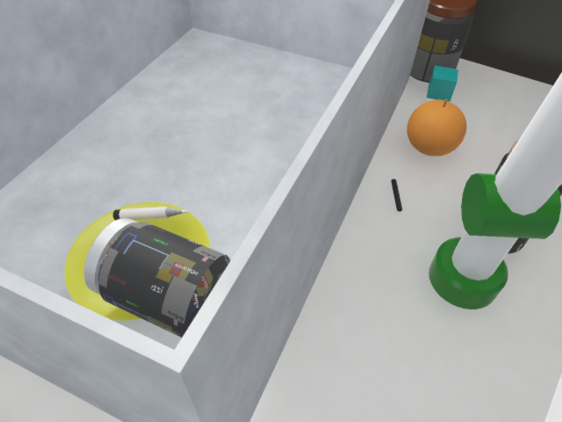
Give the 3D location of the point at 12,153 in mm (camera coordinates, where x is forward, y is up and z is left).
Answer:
(538, 70, 324)

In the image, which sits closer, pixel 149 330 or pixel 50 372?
pixel 50 372

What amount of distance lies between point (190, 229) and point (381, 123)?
0.269 m

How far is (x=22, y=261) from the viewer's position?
1.552ft

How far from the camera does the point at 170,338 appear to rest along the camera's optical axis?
42.0 cm

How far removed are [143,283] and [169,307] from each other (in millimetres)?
29

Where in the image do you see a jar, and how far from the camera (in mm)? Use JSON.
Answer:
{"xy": [153, 272], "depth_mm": 357}

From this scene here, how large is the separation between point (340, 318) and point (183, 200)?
23.2 cm

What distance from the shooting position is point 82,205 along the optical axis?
52.5 centimetres

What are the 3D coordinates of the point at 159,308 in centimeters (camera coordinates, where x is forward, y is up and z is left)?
(35.5, -7.7, 9.7)

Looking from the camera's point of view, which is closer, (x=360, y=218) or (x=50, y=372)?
(x=50, y=372)

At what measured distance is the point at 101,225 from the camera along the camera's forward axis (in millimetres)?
485

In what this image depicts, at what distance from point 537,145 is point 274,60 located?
0.513m

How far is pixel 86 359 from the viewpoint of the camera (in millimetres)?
246

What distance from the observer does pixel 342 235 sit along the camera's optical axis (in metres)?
0.506

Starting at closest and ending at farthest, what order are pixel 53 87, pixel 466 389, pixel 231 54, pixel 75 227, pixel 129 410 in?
pixel 129 410 → pixel 466 389 → pixel 75 227 → pixel 53 87 → pixel 231 54

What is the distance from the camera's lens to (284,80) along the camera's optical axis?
2.289ft

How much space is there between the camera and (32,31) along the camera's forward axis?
508mm
